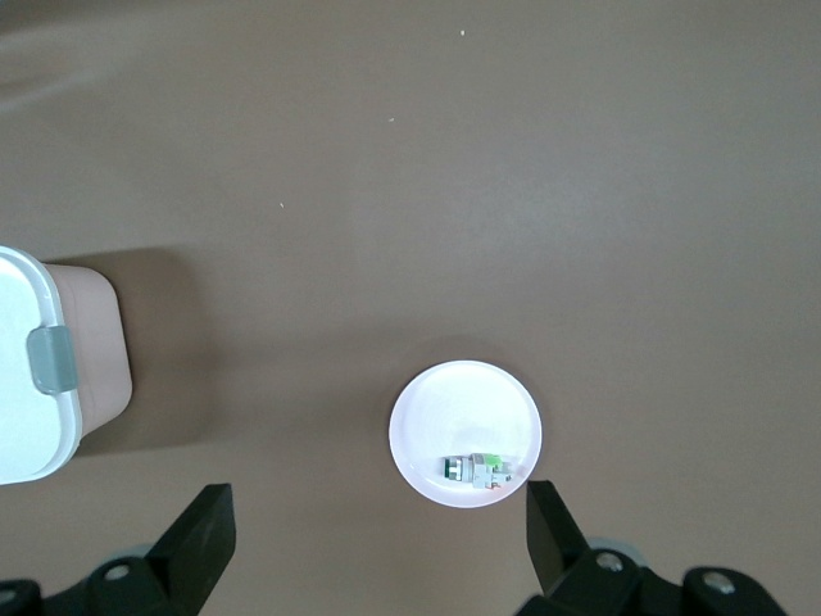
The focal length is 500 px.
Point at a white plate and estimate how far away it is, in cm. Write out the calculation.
Location: (463, 407)
Edge pixels: (412, 381), (518, 487)
Apparent span = sqrt((518 - 412)^2 + (487 - 381)^2) = 150 px
Physical span: about 18.2 cm
Depth = focal length * physical span / apparent span = 500 * 18.2 / 150 = 60.7 cm
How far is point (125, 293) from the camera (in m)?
0.624
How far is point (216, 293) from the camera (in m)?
0.618
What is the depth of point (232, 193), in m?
0.605
